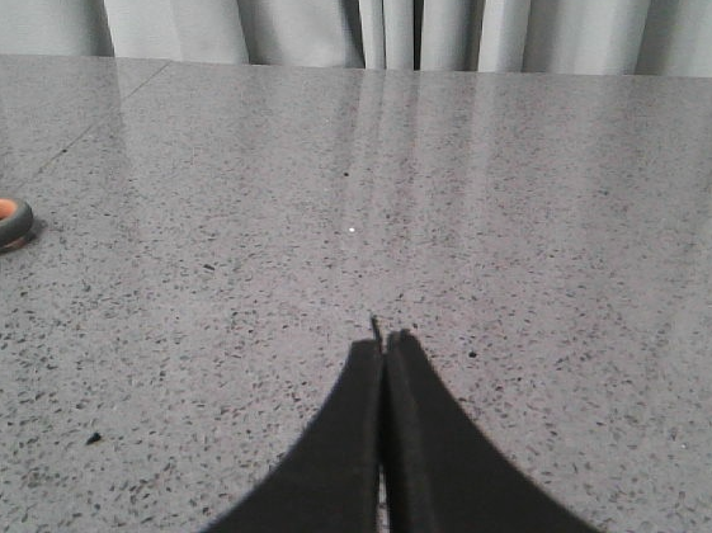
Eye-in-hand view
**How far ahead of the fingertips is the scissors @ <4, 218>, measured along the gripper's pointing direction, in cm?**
18 cm

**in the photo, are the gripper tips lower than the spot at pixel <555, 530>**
no

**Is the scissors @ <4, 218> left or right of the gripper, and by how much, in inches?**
7 in left

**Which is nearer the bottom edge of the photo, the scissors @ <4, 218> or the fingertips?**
the fingertips

